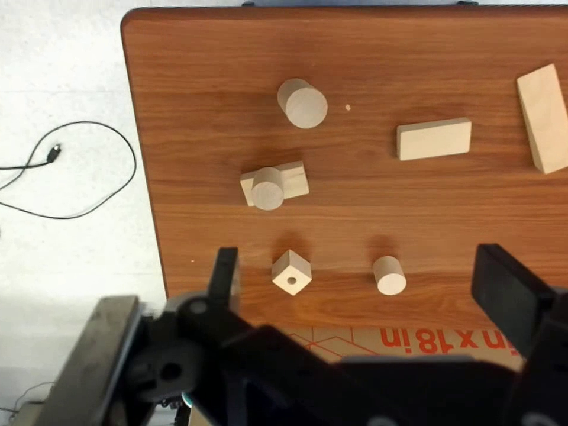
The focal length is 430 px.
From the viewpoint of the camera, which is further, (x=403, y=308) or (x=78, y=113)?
(x=78, y=113)

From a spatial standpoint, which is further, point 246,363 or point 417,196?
point 417,196

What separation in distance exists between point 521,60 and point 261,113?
0.735 feet

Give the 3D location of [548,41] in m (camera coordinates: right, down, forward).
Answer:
(0.218, -0.141, 0.357)

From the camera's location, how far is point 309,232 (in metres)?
0.45

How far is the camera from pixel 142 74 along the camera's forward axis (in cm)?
37.4

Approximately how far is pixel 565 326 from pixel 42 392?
207.2 cm

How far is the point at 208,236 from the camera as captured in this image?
17.92 inches

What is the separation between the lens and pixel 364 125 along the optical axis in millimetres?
394

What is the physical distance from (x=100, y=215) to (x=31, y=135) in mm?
292

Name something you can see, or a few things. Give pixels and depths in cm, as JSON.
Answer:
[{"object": "tall cylinder", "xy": [306, 106], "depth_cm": 32.6}, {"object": "wedge", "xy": [549, 118], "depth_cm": 37.3}, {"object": "wooden cube", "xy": [291, 273], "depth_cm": 44.6}, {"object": "short cylinder", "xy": [390, 276], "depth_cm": 44.0}, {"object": "rectangular block", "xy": [433, 139], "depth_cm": 38.4}, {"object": "flat block", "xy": [294, 178], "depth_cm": 40.3}]

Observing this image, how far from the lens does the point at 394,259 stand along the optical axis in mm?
458

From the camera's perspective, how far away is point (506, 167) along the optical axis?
413mm

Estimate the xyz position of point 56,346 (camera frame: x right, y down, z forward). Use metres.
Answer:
(-0.857, 0.503, 1.640)

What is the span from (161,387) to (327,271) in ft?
1.22

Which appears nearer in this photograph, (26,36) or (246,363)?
(246,363)

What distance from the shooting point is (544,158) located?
0.39m

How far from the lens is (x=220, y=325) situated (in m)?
0.11
